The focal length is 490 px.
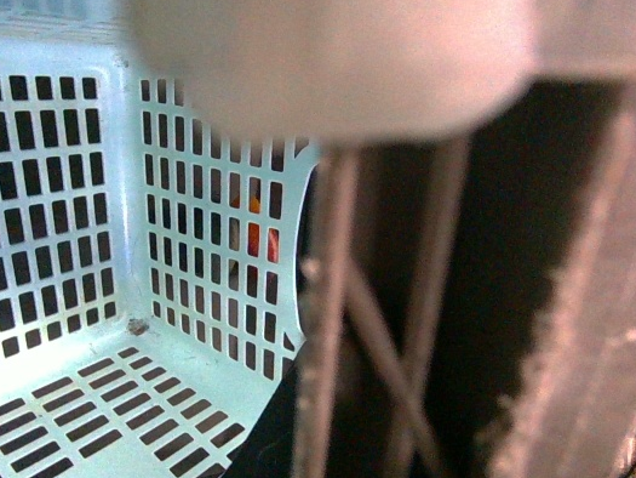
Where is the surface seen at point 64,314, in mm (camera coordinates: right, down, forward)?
(-169, 50, 316)

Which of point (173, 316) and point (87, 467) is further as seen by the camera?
point (173, 316)

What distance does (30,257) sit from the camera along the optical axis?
0.289 metres

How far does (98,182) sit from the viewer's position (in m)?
0.311

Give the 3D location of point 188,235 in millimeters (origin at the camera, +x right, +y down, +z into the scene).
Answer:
(-84, -2, 313)

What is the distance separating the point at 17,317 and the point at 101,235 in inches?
2.80

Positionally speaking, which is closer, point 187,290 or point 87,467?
point 87,467

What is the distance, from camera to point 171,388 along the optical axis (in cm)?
30.6

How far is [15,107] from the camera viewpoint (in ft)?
0.851

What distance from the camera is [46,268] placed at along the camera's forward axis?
299 mm

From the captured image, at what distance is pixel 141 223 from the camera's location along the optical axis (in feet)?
1.085

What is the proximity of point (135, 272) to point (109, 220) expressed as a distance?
4.3cm

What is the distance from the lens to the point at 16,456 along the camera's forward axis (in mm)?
253

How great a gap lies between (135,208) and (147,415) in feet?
0.445

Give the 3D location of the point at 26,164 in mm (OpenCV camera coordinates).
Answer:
(-166, -42, 271)

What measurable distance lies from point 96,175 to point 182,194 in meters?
0.058

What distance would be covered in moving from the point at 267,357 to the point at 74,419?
119 millimetres

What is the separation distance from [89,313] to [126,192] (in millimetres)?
90

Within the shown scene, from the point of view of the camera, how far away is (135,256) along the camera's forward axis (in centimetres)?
34.2

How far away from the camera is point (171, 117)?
289mm
